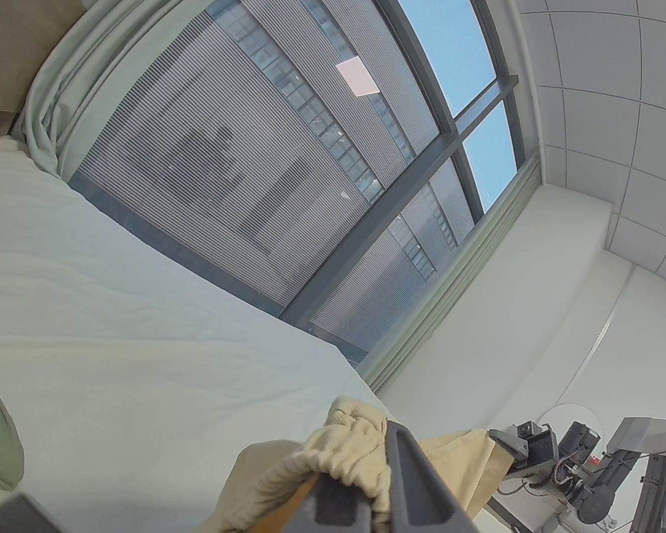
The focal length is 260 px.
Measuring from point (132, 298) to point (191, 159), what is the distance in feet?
2.249

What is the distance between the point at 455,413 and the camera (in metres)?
1.687

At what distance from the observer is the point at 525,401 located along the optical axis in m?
1.728

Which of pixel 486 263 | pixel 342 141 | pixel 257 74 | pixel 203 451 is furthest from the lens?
pixel 486 263

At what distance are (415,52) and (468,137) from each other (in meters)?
0.715

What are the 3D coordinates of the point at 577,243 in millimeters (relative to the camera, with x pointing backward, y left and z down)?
(-1655, -2095, -254)

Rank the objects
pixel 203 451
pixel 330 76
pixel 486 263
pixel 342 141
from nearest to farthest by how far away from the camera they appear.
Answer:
pixel 203 451 → pixel 330 76 → pixel 342 141 → pixel 486 263

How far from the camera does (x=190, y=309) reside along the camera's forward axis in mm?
769

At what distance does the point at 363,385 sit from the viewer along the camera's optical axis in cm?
133.3

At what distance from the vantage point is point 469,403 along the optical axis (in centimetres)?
167.2

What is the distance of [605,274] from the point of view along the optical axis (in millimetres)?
1777

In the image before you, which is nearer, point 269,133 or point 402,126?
point 269,133

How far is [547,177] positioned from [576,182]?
0.294 metres

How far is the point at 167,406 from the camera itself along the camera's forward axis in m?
0.394

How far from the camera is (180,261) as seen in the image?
3.790 feet

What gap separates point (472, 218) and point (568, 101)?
1251 mm

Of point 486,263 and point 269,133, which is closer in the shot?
point 269,133

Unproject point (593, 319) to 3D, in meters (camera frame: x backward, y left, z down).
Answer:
(-1.691, -2.461, 0.461)

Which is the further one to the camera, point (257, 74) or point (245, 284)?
point (245, 284)

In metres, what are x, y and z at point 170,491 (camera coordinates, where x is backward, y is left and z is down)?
(-0.256, 0.241, 0.301)

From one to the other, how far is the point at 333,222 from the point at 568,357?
239.6cm

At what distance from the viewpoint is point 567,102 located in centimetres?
128.6

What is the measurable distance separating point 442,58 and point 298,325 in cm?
189.5
